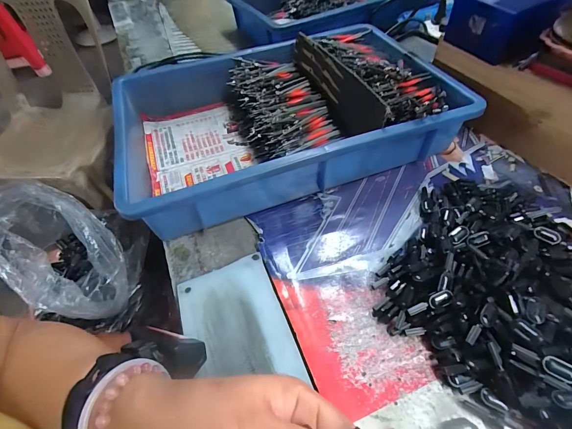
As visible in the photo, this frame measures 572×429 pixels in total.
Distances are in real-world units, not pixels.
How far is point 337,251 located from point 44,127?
44.39 inches

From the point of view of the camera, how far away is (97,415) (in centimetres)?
18.1

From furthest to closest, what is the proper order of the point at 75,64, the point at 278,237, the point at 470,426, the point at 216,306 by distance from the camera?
the point at 75,64, the point at 278,237, the point at 216,306, the point at 470,426

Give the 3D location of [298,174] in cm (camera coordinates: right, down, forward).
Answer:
(1.4, -4.5, 34.2)

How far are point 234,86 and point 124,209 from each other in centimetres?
28.7

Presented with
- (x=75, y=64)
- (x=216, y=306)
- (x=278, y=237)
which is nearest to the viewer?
(x=216, y=306)

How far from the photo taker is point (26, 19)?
959 mm

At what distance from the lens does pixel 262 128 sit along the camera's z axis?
0.410 meters

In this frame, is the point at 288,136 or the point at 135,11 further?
the point at 135,11

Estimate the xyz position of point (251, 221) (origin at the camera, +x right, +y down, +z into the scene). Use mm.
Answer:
(-41, 8, 370)

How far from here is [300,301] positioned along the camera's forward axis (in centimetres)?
30.4

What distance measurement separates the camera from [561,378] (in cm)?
22.7

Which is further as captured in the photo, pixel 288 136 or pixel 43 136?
pixel 43 136

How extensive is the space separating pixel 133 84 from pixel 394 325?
0.498 m

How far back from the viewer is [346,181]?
39.8 centimetres

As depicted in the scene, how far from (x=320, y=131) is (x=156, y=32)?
672 mm

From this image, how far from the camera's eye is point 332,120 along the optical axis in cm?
42.7

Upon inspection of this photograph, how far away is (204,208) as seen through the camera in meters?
0.324

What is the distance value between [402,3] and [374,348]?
0.675 metres

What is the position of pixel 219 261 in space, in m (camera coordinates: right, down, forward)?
(-0.074, 0.052, 0.340)

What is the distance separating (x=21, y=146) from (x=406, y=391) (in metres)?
1.217

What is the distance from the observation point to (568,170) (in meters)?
0.381

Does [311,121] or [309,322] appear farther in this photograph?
[311,121]
